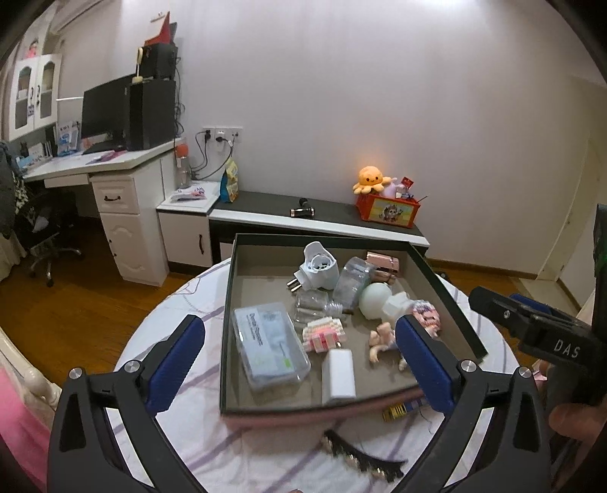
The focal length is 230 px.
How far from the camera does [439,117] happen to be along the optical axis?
1.065 meters

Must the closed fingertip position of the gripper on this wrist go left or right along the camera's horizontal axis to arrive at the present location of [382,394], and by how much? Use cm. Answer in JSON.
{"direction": "right", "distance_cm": 6.8}

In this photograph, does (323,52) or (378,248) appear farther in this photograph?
(323,52)

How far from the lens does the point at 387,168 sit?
4.183ft

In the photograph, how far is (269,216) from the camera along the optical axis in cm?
112.6

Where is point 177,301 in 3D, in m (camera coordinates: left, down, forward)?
(0.153, 0.067, 0.266)

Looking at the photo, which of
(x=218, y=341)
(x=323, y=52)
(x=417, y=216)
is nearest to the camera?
(x=218, y=341)

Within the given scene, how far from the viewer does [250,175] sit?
1.314 meters

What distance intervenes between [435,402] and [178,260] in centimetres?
136.8

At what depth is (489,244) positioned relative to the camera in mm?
1545

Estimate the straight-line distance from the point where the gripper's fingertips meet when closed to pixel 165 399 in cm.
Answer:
8.6

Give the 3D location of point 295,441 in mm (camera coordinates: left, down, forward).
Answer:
(2, 168, 154)

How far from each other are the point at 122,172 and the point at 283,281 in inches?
36.80

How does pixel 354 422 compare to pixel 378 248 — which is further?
pixel 378 248

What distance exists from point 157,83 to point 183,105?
0.294 m

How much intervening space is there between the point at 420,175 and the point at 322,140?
0.660 metres

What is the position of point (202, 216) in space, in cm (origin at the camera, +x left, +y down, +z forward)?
(45.1, -15.6, 104.5)

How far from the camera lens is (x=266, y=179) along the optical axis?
1.328 m

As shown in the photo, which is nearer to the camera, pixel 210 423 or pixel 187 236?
pixel 210 423

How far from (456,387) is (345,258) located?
29.7cm

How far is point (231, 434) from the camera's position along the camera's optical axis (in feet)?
0.496

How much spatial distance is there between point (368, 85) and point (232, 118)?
78.1cm

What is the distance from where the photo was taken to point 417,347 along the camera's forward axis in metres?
0.082

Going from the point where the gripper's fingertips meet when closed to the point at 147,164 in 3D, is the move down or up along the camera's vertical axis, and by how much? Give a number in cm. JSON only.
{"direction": "up", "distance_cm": 42.5}

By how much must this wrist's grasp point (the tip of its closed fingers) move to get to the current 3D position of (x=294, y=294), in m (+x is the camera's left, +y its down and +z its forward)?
(0.004, 0.024, 0.171)

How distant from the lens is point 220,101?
3.490 feet

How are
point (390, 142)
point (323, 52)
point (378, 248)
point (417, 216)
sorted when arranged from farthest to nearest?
point (417, 216) → point (390, 142) → point (323, 52) → point (378, 248)
